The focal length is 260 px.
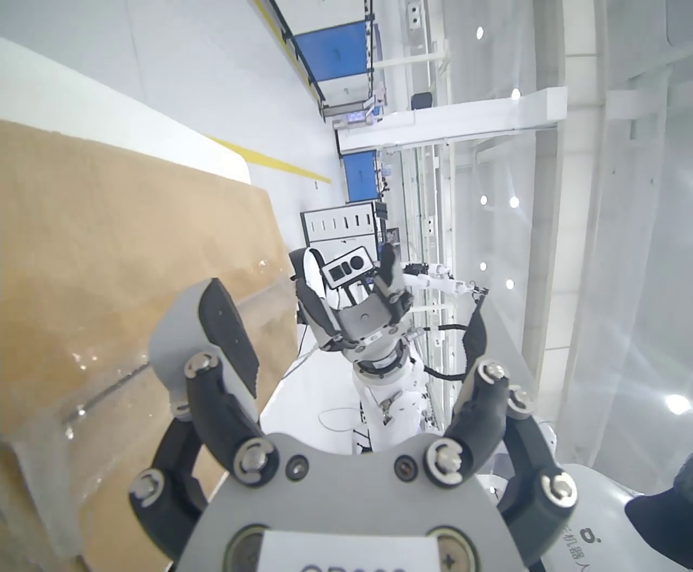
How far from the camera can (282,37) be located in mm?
2839

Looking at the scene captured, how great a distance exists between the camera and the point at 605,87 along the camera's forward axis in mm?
4550

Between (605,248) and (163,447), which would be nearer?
(163,447)

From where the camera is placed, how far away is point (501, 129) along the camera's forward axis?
18.169 feet

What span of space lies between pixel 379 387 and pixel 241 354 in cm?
27.9

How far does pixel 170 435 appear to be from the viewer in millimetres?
78

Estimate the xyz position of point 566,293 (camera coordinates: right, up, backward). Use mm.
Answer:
(4948, -170, -5840)

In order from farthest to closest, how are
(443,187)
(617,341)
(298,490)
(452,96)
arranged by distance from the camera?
(443,187)
(452,96)
(617,341)
(298,490)

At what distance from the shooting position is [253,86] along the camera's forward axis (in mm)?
2066

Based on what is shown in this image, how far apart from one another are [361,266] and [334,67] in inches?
185.34

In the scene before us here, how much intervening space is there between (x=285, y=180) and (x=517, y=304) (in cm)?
701.7

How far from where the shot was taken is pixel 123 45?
0.904 m

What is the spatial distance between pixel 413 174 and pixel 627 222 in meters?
4.871

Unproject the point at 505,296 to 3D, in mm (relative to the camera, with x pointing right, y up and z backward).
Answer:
(4273, -294, -7178)

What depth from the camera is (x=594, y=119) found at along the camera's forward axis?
190.27 inches

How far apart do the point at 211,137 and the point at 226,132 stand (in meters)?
0.199

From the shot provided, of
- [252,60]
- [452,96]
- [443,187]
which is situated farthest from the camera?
[443,187]

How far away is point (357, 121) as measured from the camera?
226.29 inches

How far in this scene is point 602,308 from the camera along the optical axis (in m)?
5.195

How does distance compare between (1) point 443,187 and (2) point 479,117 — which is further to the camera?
(1) point 443,187

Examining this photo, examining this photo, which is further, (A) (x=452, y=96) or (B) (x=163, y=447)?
(A) (x=452, y=96)

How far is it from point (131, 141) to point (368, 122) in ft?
21.762

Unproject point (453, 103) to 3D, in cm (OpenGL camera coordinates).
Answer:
(235.5, 428.9, -590.0)
